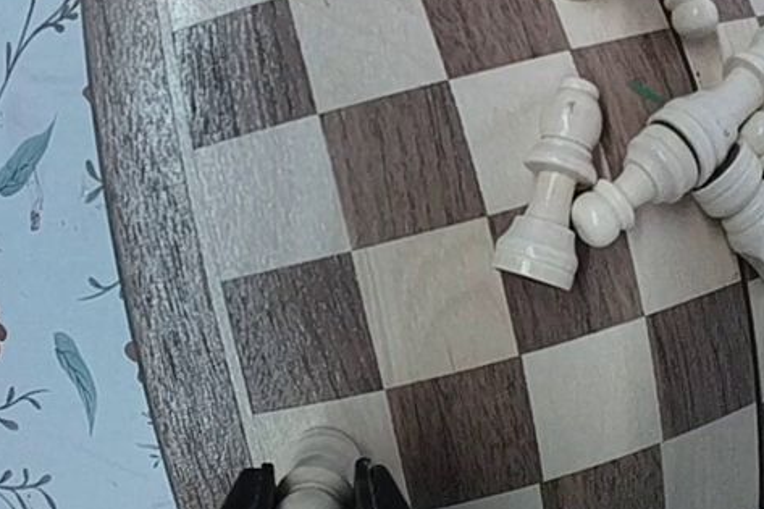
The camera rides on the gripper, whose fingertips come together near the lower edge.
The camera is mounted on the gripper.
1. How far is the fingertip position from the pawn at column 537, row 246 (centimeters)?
6 centimeters.
